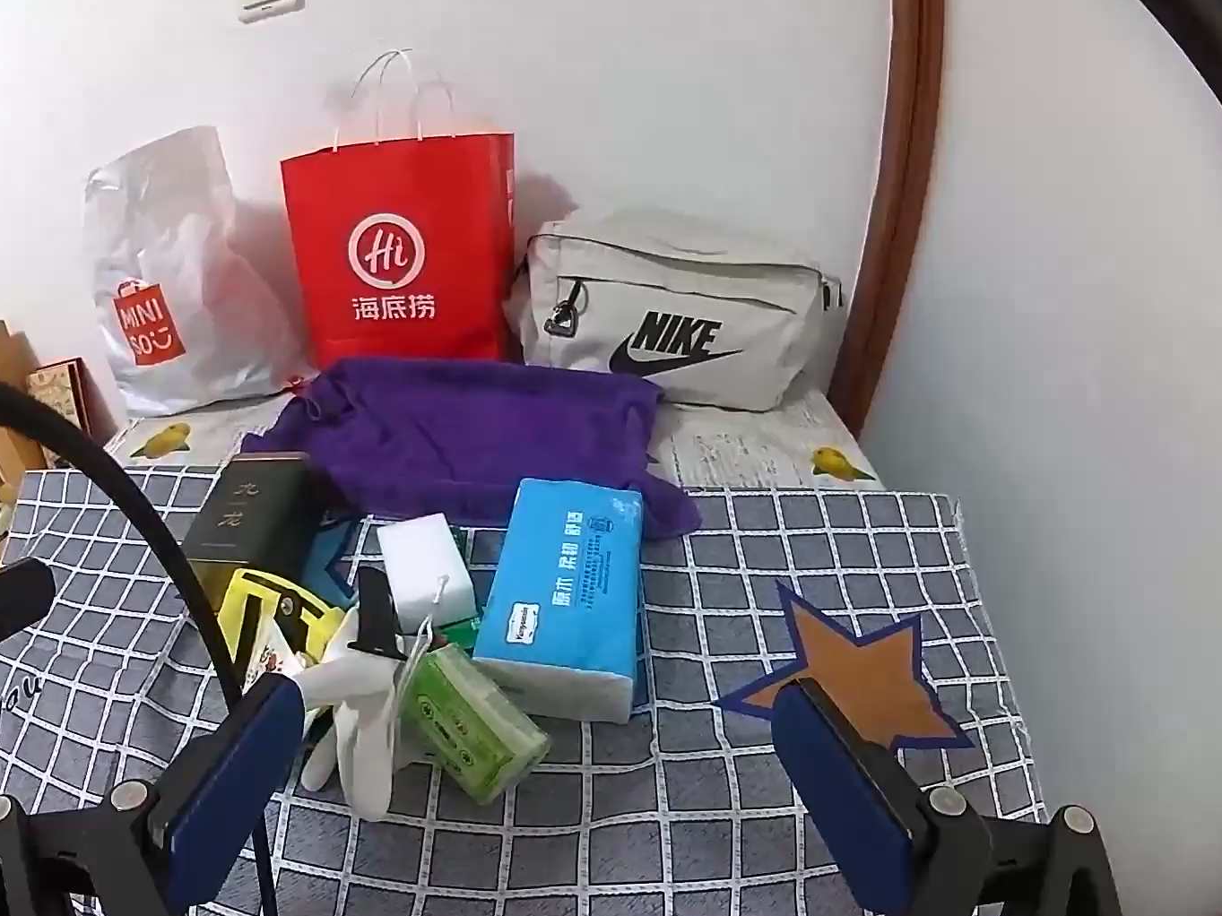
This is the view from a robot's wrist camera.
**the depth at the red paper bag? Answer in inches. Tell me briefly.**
Close to 19.5 inches.

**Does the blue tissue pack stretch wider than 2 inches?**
yep

